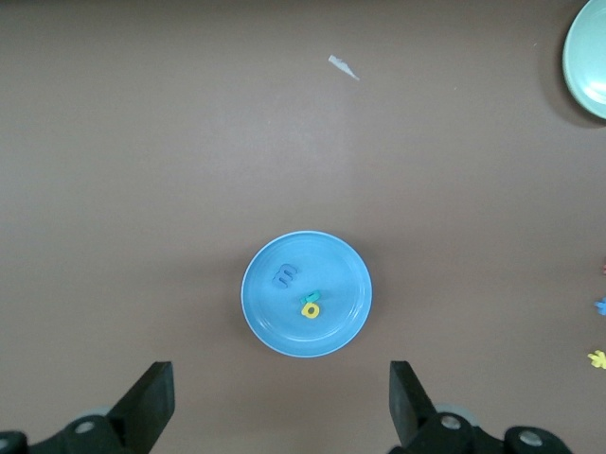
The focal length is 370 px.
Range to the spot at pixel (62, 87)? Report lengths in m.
Depth: 0.526 metres.

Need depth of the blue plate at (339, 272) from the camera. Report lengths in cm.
About 57.2 centimetres from the camera.

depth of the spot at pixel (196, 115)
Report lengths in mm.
It's roughly 540 millimetres from the lens.

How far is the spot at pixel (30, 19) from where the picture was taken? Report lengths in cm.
Looks like 51.4 centimetres.

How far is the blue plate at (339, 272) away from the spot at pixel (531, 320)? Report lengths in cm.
Looks like 33.5 centimetres.

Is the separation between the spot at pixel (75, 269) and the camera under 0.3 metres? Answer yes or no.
no

